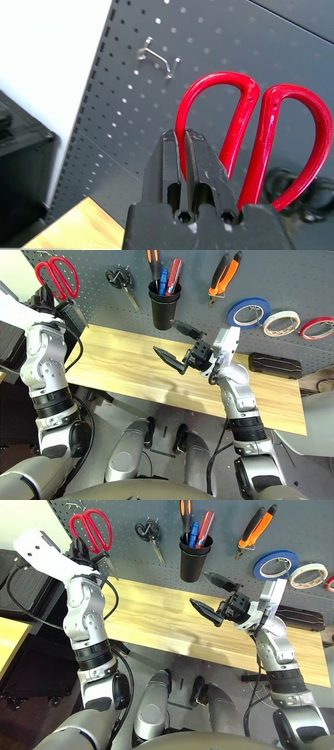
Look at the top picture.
Ranking point (190, 9) and point (323, 30) by distance from the camera, which comes out farther?
A. point (190, 9)
B. point (323, 30)
A.
Ranking point (121, 160) and the bare metal hook at (157, 56) by distance from the camera, which comes out farther?
A. point (121, 160)
B. the bare metal hook at (157, 56)
A.
Ranking point (112, 241) and point (276, 220) by distance from the camera, which comes out farther?
A. point (276, 220)
B. point (112, 241)
B.
Ranking point (96, 24) and point (308, 46) by distance from the camera, which comes out farther?
A. point (308, 46)
B. point (96, 24)
B.
How distant is point (112, 241) from the bare metal hook at (157, 56)?
A. 6.6 inches
B. 12.9 inches
C. 3.4 inches
D. 25.3 inches
B.
How long would a straight line from point (276, 220) to point (323, 30) be?
A. 4.0 inches
B. 7.9 inches
B.
Length of the straight line joining point (96, 24) and point (121, 160)?
A. 18.6 inches
B. 29.6 inches
C. 7.4 inches
D. 11.7 inches
D.
